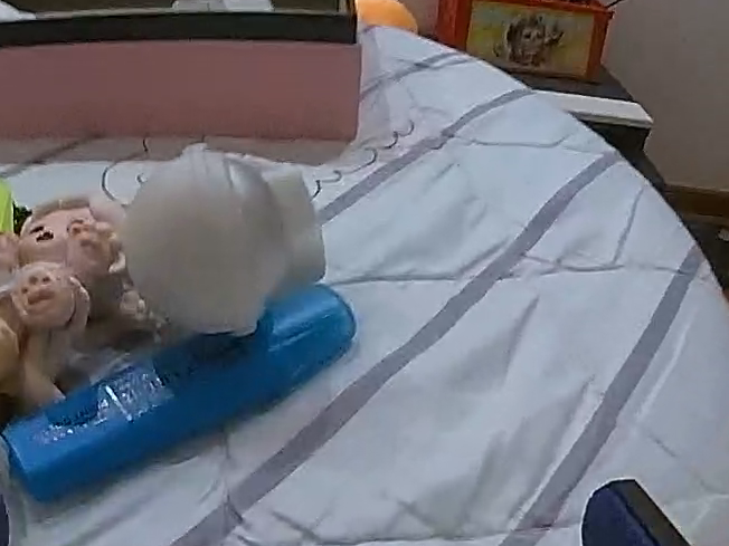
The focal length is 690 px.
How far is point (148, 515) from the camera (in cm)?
15.2
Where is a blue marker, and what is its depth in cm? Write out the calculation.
Position in the image: (181, 386)
Edge pixels: (161, 350), (203, 438)
Size in the image = √((203 − 161)² + (438 − 350)²) = 98 px
Physical size ≈ 2.5 cm
Depth = focal length × physical size ÷ size in the image = 690 × 2.5 ÷ 98 = 17.6 cm
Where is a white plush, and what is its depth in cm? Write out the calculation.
Position in the image: (215, 241)
Edge pixels: (184, 155), (257, 320)
Size in the image = √((257 − 184)² + (320 − 155)²) = 180 px
Physical size ≈ 4.5 cm
Depth = focal length × physical size ÷ size in the image = 690 × 4.5 ÷ 180 = 17.2 cm
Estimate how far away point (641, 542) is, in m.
0.087
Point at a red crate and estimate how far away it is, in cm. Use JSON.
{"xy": [527, 29], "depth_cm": 119.0}
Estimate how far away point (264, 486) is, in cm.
16.0
